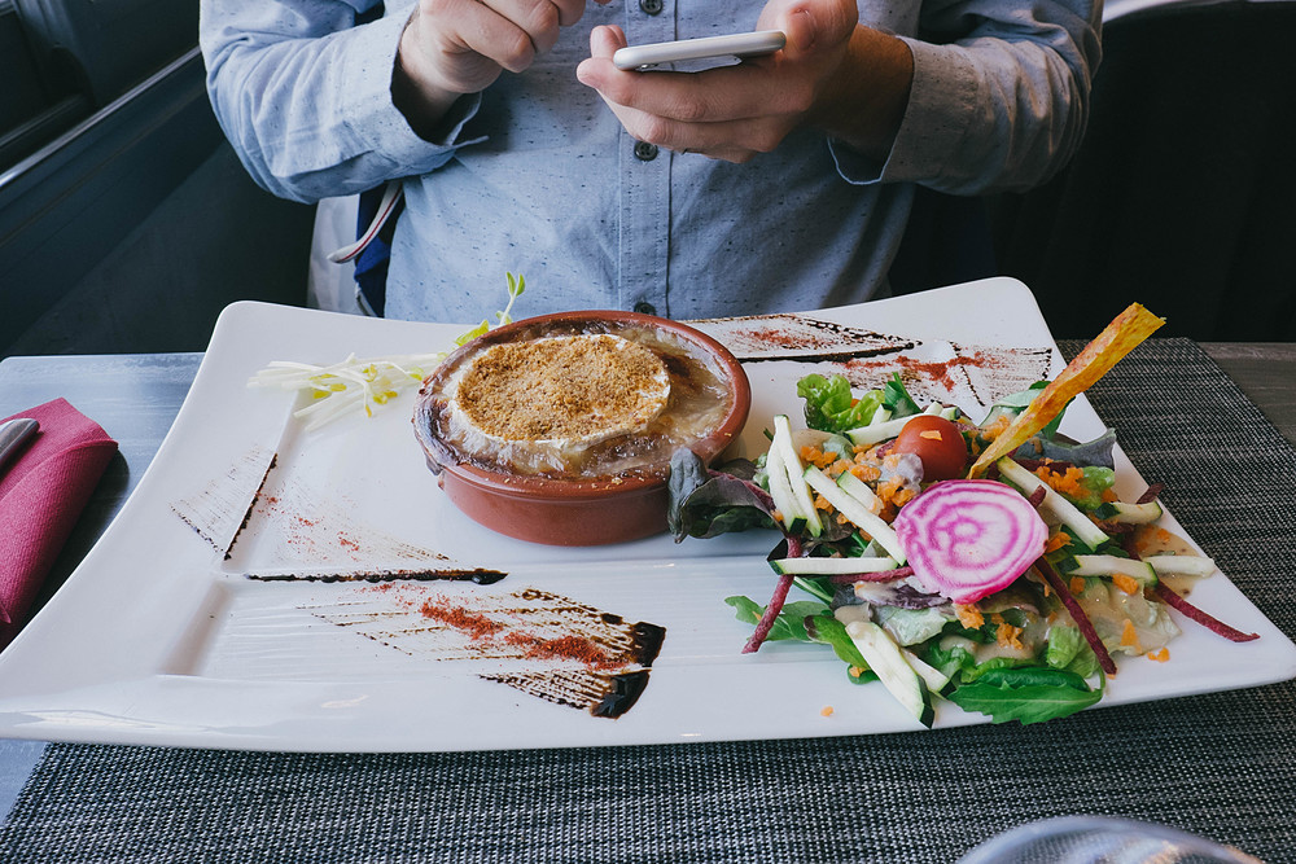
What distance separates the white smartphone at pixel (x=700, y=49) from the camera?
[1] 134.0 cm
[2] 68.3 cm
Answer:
[2]
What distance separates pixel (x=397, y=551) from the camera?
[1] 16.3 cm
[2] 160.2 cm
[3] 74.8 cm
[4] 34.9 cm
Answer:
[3]
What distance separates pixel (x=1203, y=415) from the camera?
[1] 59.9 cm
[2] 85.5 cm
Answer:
[2]
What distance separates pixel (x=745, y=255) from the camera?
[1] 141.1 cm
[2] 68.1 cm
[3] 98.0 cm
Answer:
[3]
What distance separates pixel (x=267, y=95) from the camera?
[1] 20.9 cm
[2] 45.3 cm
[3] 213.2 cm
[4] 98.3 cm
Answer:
[4]
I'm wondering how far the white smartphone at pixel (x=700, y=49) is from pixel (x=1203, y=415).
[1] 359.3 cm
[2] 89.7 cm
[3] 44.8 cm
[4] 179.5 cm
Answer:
[3]
